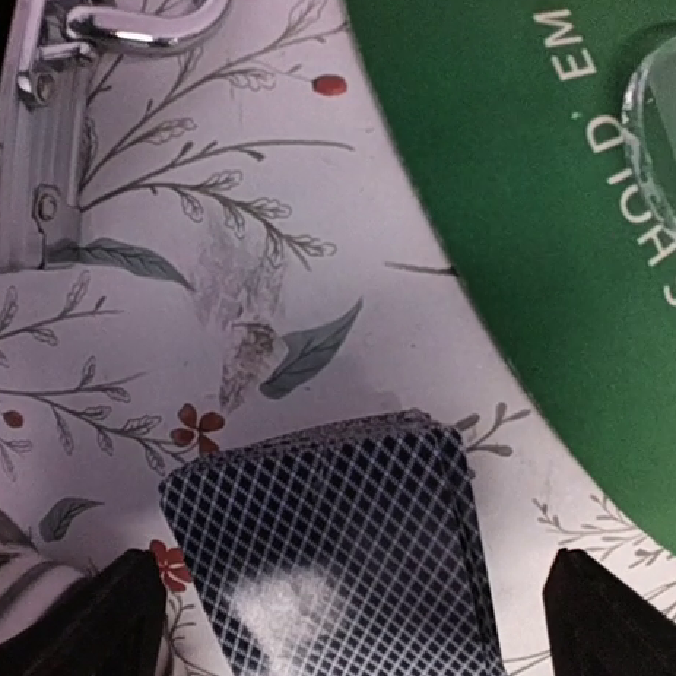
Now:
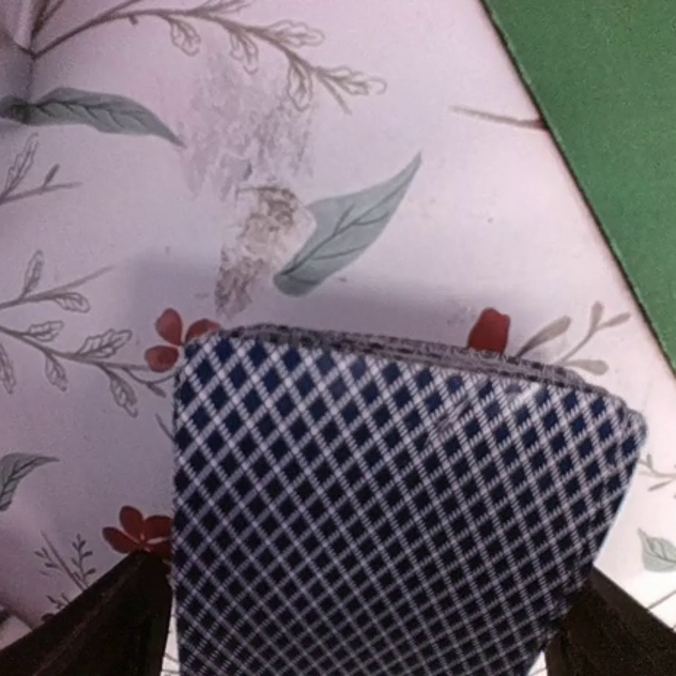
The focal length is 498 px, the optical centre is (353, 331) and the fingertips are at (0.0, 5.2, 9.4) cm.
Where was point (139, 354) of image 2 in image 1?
[166, 433]
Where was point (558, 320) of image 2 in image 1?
[468, 417]
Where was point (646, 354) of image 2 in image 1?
[546, 439]
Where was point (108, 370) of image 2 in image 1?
[144, 443]
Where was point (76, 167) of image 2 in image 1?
[118, 299]
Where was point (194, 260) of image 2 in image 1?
[204, 371]
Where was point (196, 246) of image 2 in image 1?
[205, 361]
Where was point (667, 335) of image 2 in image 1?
[560, 426]
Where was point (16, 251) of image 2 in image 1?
[75, 355]
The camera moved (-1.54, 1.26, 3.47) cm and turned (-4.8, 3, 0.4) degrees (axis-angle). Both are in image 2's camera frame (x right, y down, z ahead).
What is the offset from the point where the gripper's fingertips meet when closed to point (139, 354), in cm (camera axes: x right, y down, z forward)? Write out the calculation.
Match in image 1: (166, 433)
Lens distortion: too large to triangulate
Depth by eye ≈ 8.6 cm
Right of the camera ≈ -3.9 cm
Down from the camera ≈ 0.4 cm
Offset = (right, down, depth) - fingertips = (-3.9, 0.4, 8.6) - (0.0, 5.2, 9.4) = (-3.9, -4.8, -0.8) cm
Is that point where the fingertips would close? no
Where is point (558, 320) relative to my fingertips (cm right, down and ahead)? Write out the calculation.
Match in image 1: (468, 417)
Lens distortion: small
Without the rotation = (468, 417) rotated by (4.8, -3, -0.4) degrees = (440, 373)
Disparity in x = 440 - 558 = -118 px
Pixels from centre = 440 - 353 = 87 px
Depth = (focal length · move right - pixels from centre · move ahead) / disparity = (498 · (-1.54) - 87 · 3.47) / (-118) = (-766.92 - 301.89) / (-118) = -1068.81 / (-118) = 9.1 cm
Right of the camera ≈ 4.0 cm
Down from the camera ≈ -0.2 cm
Offset = (right, down, depth) - fingertips = (4.0, -0.2, 9.1) - (0.0, 5.2, 9.4) = (4.0, -5.4, -0.3) cm
Is that point where the fingertips would close? no
